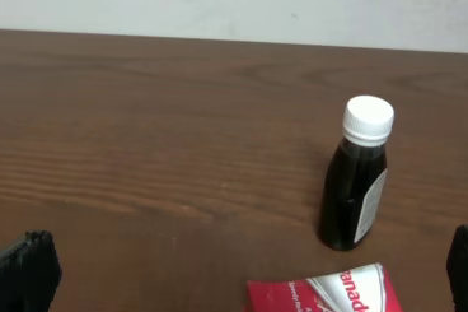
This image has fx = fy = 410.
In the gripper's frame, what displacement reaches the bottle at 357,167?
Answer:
Right: 74 millimeters, down: 83 millimeters, forward: 151 millimeters
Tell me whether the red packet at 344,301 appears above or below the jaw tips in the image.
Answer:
Below
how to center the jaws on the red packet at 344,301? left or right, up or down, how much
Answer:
Right: 57 millimeters, down: 128 millimeters
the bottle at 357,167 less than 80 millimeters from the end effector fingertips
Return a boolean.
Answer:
False
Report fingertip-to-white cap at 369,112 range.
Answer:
181 millimeters
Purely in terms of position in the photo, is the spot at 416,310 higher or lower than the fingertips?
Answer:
Lower
